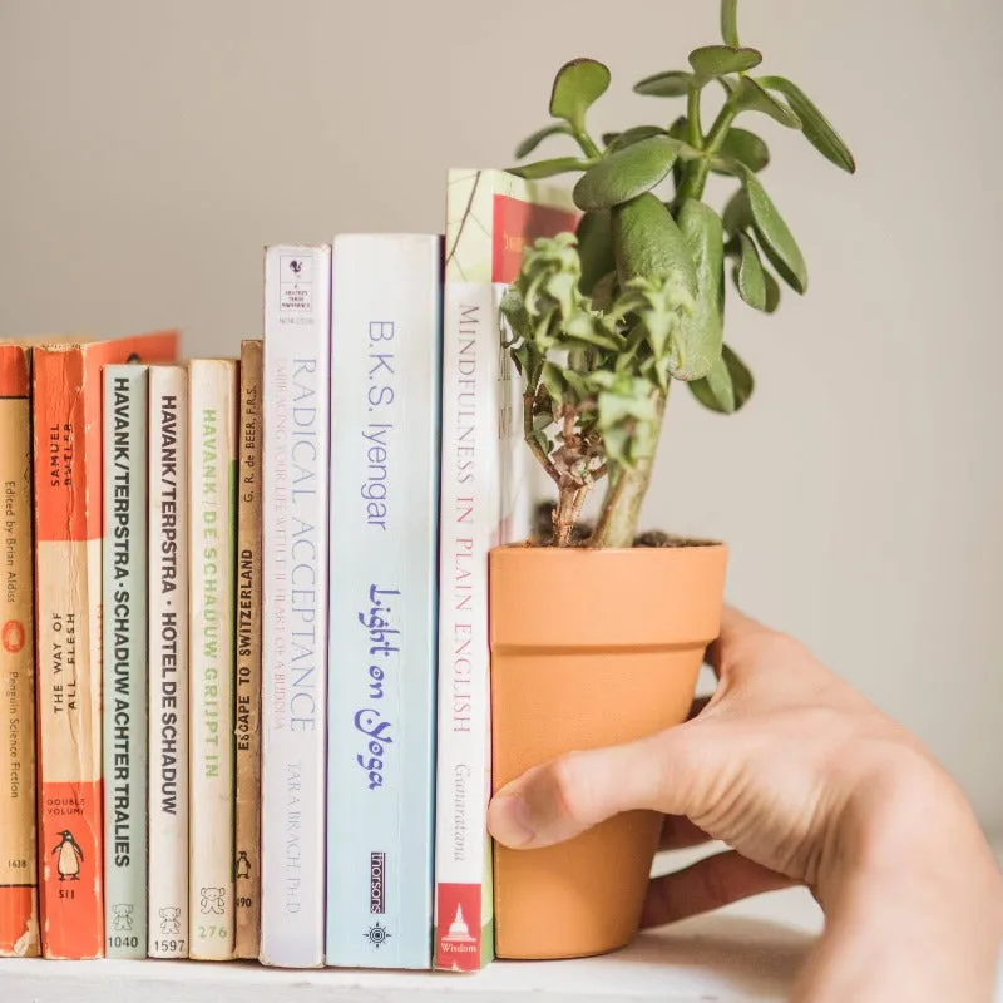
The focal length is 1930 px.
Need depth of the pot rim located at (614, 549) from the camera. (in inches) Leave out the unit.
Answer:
21.9
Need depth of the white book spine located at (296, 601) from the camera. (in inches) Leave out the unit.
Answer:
21.9
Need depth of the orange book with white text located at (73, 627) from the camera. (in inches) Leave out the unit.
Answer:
22.5
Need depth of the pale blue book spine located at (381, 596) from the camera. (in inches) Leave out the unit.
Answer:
21.9
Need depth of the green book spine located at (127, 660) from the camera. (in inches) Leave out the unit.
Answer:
22.6
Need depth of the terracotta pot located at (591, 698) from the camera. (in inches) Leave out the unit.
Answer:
22.2
